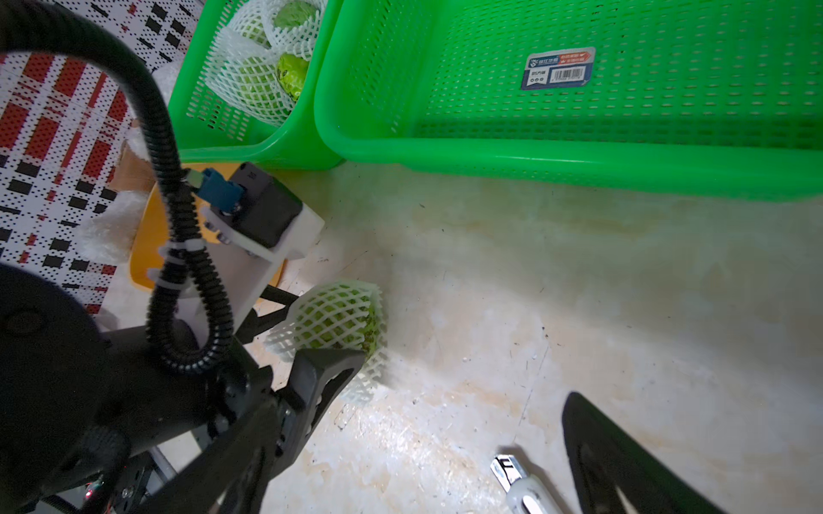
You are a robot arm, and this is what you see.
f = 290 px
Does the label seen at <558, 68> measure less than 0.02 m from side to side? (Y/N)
N
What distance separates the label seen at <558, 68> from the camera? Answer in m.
0.250
